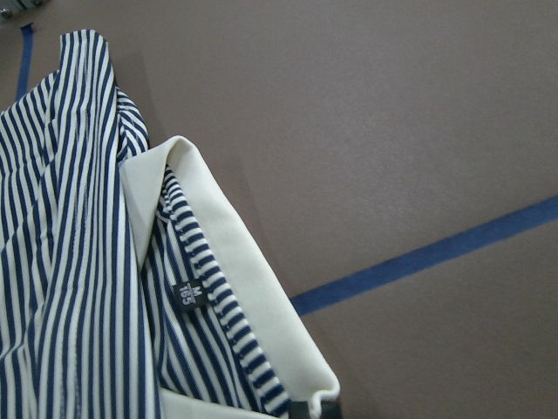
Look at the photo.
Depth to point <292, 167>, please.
Its depth is about 22.3 cm.

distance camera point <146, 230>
20.5 cm from the camera.

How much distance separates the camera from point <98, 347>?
Roughly 18.0 cm.

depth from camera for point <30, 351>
Roughly 19.2 cm.

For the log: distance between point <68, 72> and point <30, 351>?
Close to 20.0 cm.

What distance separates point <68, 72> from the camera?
29.4 cm from the camera.

